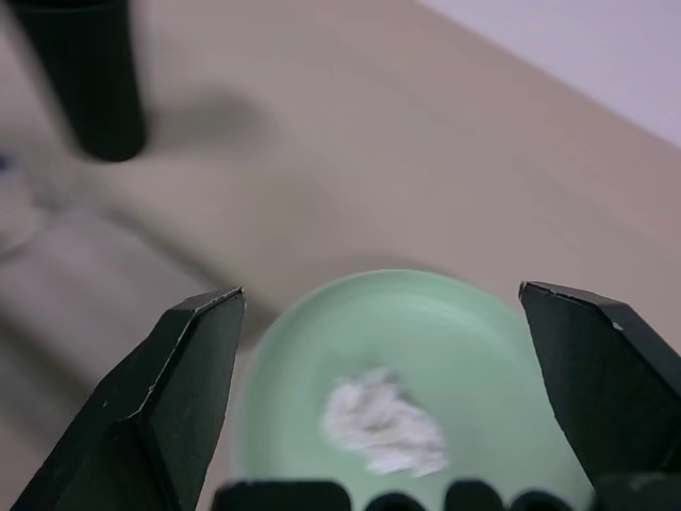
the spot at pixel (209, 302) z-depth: 83 millimetres
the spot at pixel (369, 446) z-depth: 221 millimetres
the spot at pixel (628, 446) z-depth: 68 millimetres
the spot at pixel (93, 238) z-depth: 264 millimetres
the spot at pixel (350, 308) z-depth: 265 millimetres
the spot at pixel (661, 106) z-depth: 428 millimetres
